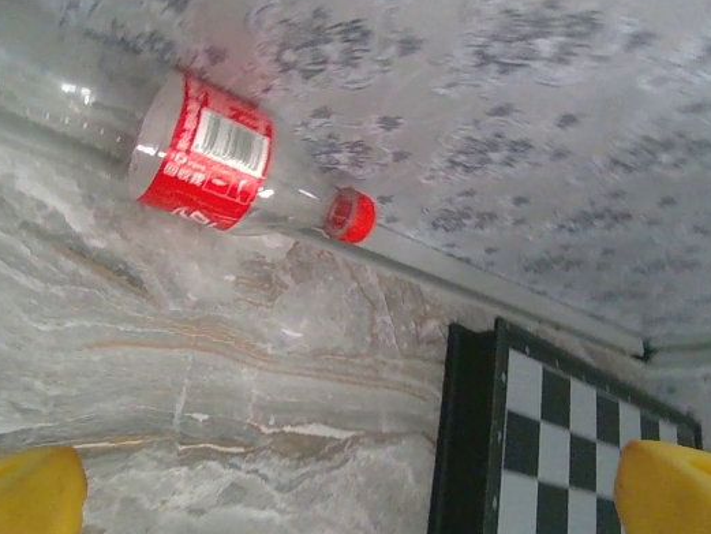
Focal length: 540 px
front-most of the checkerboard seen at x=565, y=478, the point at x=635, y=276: The checkerboard seen at x=565, y=478
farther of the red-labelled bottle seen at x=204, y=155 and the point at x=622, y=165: The point at x=622, y=165
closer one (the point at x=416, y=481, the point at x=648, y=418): The point at x=416, y=481
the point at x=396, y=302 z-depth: 37 cm
